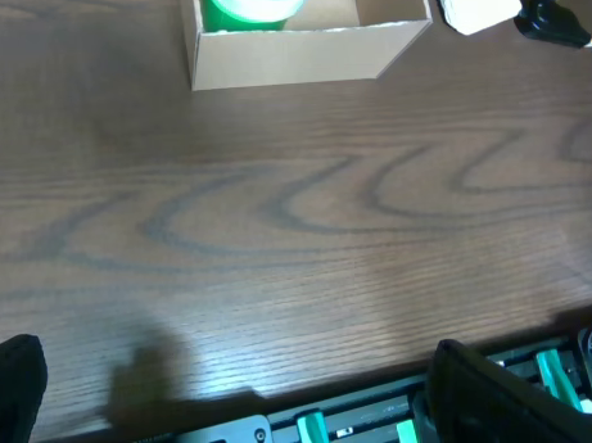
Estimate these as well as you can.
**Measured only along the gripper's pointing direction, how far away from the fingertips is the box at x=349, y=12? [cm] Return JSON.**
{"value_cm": 41.4}

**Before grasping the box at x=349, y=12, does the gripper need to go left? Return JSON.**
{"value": false}

